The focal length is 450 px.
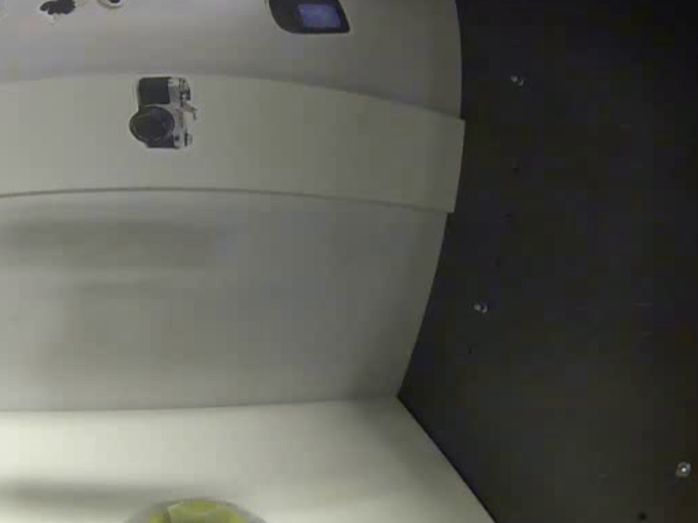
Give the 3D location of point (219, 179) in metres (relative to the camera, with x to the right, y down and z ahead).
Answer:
(-0.071, -0.056, 0.244)

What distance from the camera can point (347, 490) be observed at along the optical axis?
22.3 centimetres

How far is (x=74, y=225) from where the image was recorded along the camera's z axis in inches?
8.37

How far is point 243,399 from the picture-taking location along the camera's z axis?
29.1 centimetres

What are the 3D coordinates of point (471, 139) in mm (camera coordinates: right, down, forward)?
(90, -96, 287)

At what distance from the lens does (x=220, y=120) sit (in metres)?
0.236

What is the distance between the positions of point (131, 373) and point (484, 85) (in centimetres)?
32.7

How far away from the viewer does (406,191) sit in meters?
0.295

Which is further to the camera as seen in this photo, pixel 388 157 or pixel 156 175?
pixel 388 157

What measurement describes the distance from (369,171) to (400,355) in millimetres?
160

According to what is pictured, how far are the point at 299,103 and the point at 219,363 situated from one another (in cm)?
20.0

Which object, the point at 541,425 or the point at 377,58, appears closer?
the point at 541,425

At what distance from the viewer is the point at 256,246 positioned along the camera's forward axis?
26.4 centimetres

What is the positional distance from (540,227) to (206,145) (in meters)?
0.191

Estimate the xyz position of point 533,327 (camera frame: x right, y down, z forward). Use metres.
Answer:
(0.106, 0.033, 0.230)

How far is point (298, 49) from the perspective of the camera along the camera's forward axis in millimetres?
245

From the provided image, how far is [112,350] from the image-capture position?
0.791ft

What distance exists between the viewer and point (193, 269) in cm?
25.1

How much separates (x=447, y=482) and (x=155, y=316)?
0.225 meters

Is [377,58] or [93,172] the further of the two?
[377,58]

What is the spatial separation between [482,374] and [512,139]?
0.163 m
